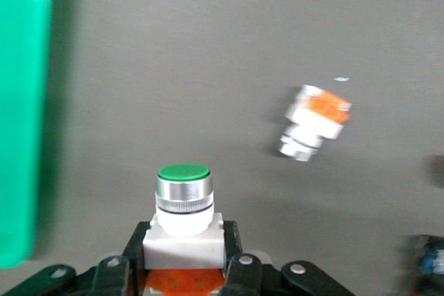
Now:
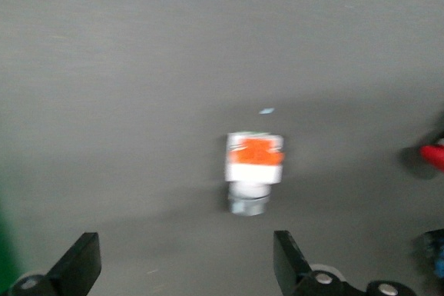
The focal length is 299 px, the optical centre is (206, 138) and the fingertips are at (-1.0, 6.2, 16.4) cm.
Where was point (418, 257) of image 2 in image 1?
[406, 254]
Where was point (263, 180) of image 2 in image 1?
[321, 132]
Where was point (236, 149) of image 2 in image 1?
[310, 97]
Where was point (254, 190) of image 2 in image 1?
[309, 139]
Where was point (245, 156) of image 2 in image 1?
[315, 105]
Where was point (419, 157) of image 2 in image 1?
out of view
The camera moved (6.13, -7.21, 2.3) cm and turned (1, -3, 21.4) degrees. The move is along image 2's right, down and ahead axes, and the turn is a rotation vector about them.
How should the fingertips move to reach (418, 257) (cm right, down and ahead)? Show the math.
In image 1: (406, 254)
Lens distortion: small
Corrected for the turn = (406, 254) rotated by (-1, 3, -21.4) degrees = (462, 177)
Disparity in y = 177 − 257 = -80 px
Pixels from centre = 177 − 138 = 39 px
Depth = (focal length × move down − pixels from centre × move ahead) ÷ disparity = (299 × (-7.21) − 39 × 2.3) ÷ (-80) = (-2155.79 − 89.7) ÷ (-80) = -2245.49 ÷ (-80) = 28.1 cm
Right of the camera ≈ 20.1 cm
Down from the camera ≈ 11.4 cm
Offset = (right, down, depth) − fingertips = (20.1, 11.4, 28.1) − (-1.0, 6.2, 16.4) = (21.1, 5.2, 11.7) cm
Between the fingers? no
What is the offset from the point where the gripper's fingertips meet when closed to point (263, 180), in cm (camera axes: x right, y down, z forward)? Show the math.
In image 1: (321, 132)
Lens distortion: small
Corrected for the turn = (321, 132) rotated by (-1, 3, -21.4) degrees = (329, 92)
Disparity in y = 92 − 180 = -88 px
Pixels from centre = 92 − 138 = -46 px
Depth = (focal length × move down − pixels from centre × move ahead) ÷ disparity = (299 × (-7.21) − (-46) × 2.3) ÷ (-88) = (-2155.79 − (-105.8)) ÷ (-88) = -2049.99 ÷ (-88) = 23.3 cm
Right of the camera = (x − centre x) × depth ÷ focal length = (263 − 206) × 23.3 ÷ 299 = 4.4 cm
Down from the camera = (y − centre y) × depth ÷ focal length = (180 − 138) × 23.3 ÷ 299 = 3.3 cm
Offset = (right, down, depth) − fingertips = (4.4, 3.3, 23.3) − (-1.0, 6.2, 16.4) = (5.4, -2.9, 6.9) cm
Between the fingers? no
